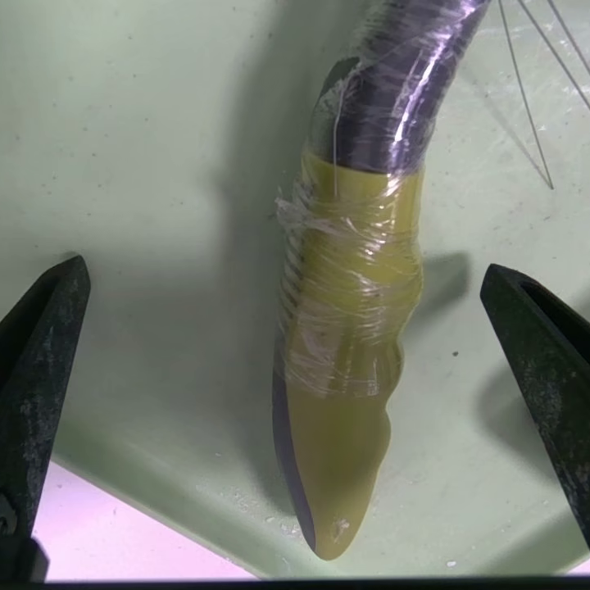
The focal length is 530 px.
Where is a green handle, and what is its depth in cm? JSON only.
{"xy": [347, 329], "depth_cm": 10.4}
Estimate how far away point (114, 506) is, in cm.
16.4
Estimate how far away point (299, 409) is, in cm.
11.6
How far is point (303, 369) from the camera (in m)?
0.11
